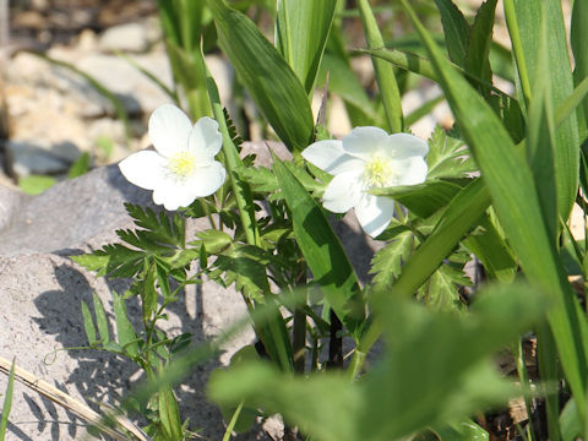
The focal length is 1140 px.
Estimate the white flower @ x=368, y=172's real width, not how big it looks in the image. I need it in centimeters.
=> 4.5 centimetres.
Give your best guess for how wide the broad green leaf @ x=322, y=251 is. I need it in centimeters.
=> 1.6 centimetres.
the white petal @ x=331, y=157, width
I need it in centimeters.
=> 1.4 centimetres.
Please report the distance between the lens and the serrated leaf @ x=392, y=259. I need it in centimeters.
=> 45.4 centimetres.
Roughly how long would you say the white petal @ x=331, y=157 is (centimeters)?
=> 2.5 centimetres.
